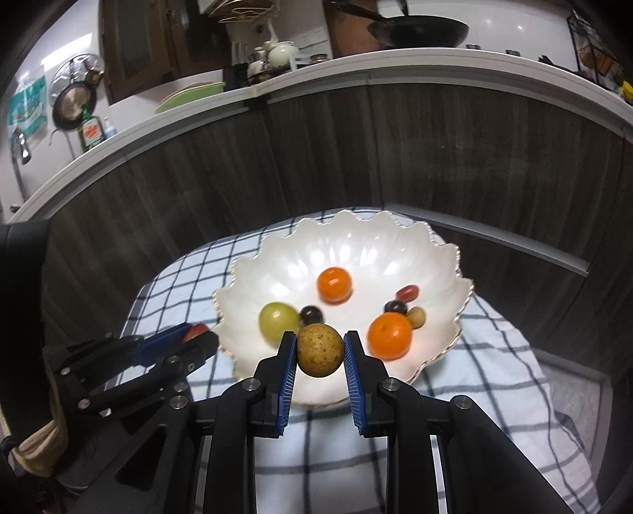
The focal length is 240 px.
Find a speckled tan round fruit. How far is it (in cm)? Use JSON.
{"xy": [319, 349], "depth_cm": 10.5}
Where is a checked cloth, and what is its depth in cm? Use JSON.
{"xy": [494, 379], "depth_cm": 17.9}
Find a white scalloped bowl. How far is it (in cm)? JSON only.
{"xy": [356, 241], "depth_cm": 35.3}
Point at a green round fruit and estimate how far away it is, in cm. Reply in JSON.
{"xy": [276, 321], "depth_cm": 25.0}
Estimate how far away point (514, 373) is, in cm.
17.3
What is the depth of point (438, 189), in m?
0.488
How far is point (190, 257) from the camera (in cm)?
48.0
